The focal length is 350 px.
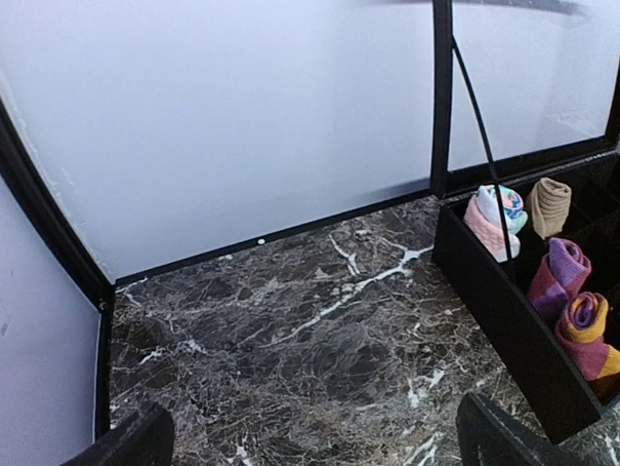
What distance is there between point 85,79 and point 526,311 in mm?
440

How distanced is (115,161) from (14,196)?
125 mm

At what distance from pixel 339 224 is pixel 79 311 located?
0.349 meters

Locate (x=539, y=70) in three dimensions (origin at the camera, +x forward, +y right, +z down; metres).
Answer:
(0.286, 0.240, -0.170)

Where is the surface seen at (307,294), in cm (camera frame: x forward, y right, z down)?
(36.6, -0.2, 6.4)

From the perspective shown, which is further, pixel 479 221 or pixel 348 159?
pixel 348 159

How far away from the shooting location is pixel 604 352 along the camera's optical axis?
0.630ft

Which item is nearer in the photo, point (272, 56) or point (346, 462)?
point (346, 462)

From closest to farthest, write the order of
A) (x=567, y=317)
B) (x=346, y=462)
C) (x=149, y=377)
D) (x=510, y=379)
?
(x=567, y=317) → (x=346, y=462) → (x=510, y=379) → (x=149, y=377)

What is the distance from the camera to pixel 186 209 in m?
0.404

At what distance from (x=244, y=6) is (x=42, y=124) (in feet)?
0.778

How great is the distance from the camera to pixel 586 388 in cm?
17.5

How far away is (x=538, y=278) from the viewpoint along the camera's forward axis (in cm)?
26.1

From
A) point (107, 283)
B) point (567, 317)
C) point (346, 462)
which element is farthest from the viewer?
point (107, 283)

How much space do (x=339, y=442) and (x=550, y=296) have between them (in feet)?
0.705

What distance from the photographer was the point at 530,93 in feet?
0.995

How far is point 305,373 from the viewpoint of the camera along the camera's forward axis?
30.0cm

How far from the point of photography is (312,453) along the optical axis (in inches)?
9.64

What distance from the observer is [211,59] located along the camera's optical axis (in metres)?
0.302

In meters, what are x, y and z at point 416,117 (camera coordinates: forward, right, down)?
(0.411, 0.133, -0.144)

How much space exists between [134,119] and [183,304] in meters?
0.206

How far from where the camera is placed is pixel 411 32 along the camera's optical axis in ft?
1.099
